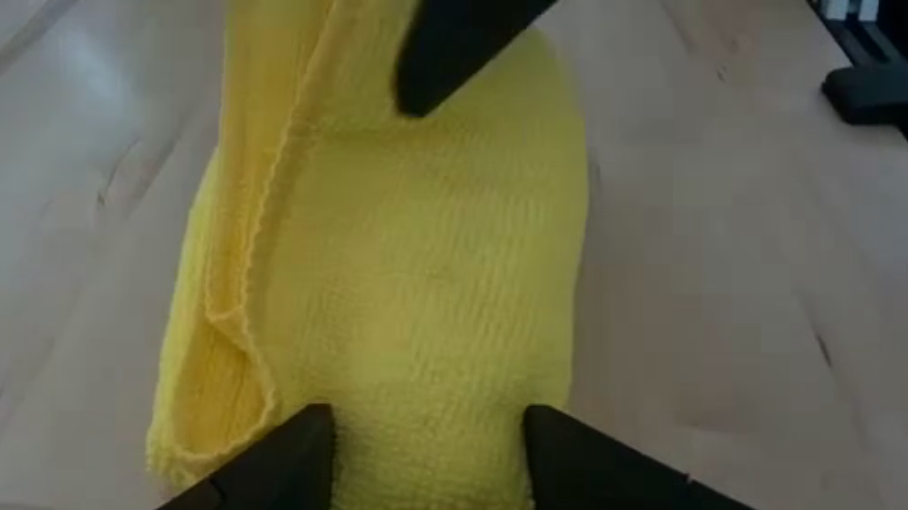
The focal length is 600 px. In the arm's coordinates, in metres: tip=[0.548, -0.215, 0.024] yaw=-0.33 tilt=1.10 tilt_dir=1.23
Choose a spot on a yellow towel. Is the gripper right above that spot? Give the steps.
Yellow towel: pixel (398, 276)
Spot straight below the gripper: (439, 439)
Error right in the picture ≈ -0.008 m
Error up in the picture ≈ 0.024 m
Picture right, in the arm's axes = (cos(yaw), sin(yaw)) = (cos(-0.33), sin(-0.33)) = (0.946, -0.324)
Picture up, in the arm's axes = (-sin(yaw), cos(yaw)) = (0.324, 0.946)
Move = error right × picture right + error up × picture up = -0.008 × (0.946, -0.324) + 0.024 × (0.324, 0.946) = (0.000, 0.025) m
New position = tip + move = (0.548, -0.215) + (0.000, 0.025) = (0.548, -0.190) m
Distance to move = √(0.000² + 0.025²) = 0.025 m
Lined up (within 0.02 m)? 0.025 ≥ 0.02, so no
